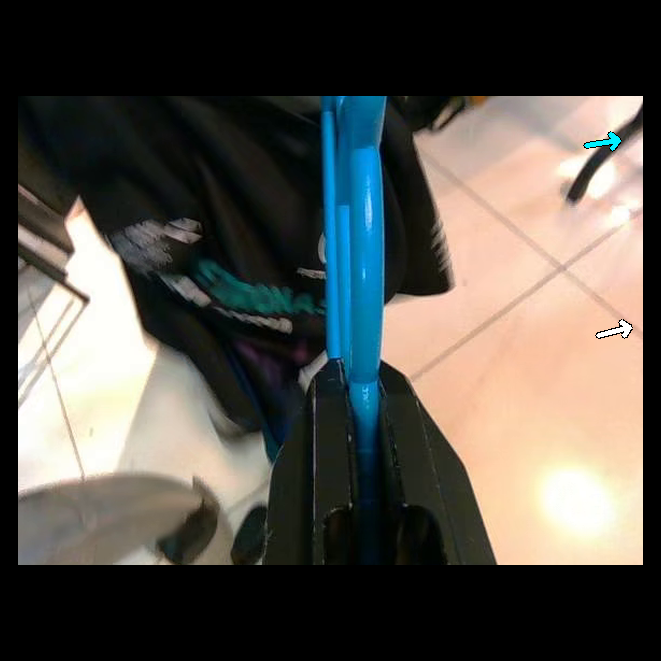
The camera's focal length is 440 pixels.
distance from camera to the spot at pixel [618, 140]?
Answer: 0.806 m
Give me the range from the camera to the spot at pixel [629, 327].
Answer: 0.813 m
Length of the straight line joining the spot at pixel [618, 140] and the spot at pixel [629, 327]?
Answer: 0.348 m
